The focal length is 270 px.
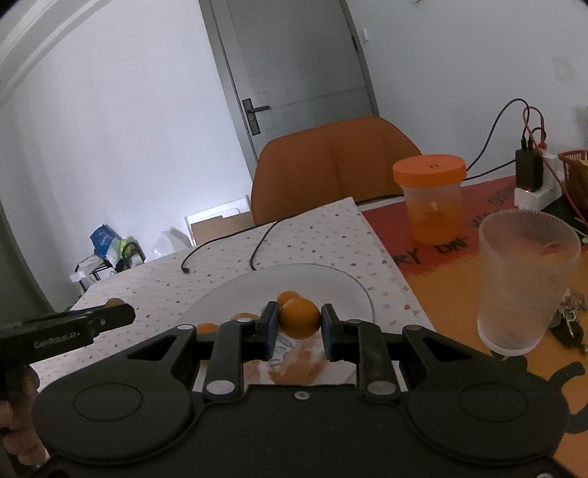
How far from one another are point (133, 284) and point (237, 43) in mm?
1524

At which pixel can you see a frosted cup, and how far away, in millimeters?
(522, 287), 131 millimeters

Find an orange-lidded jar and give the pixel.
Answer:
[430,199]

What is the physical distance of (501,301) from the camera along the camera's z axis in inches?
5.95

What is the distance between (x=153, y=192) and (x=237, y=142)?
0.68 meters

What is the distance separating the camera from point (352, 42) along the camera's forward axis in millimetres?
1339

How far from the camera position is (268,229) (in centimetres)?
53.3

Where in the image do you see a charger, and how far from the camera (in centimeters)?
(529,169), 31.4 centimeters

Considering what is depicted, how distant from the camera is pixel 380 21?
3.204ft

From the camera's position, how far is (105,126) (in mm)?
1418

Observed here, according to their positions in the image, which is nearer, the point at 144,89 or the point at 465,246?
the point at 465,246

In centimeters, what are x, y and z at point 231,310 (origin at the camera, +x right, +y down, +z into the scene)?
(-8.1, 7.5, 30.0)

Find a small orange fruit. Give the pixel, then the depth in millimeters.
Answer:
[300, 317], 125 millimeters

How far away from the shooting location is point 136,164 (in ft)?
5.14

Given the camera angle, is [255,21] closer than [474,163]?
No

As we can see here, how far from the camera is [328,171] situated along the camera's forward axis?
0.72 m

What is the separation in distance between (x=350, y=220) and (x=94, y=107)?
2.01 m

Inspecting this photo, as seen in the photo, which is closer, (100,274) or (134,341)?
(134,341)

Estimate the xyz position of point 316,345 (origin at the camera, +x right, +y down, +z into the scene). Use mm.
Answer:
(12, 84, 216)

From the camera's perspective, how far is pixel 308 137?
721 mm

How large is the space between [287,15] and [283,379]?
71.99 inches
